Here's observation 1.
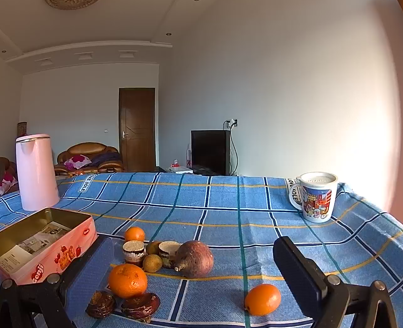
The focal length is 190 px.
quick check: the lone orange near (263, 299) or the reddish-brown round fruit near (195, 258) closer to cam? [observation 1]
The lone orange.
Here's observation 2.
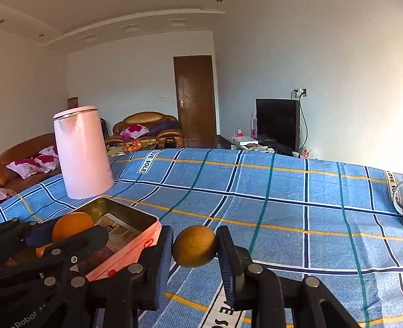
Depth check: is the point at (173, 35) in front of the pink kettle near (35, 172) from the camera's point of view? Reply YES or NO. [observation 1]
NO.
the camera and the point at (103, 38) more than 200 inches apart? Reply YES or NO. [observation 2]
NO.
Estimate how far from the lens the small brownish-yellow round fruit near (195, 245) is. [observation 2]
3.9 inches.
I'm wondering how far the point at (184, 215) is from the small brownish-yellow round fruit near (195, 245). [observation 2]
8.8 inches.
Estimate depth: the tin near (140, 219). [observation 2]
10.2 inches.
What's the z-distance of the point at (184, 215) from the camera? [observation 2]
12.6 inches.
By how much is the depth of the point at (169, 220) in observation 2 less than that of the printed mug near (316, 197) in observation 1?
2.0 inches.
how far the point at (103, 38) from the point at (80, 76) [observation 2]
41.0 inches.
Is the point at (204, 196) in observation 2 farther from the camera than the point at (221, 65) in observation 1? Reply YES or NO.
NO.
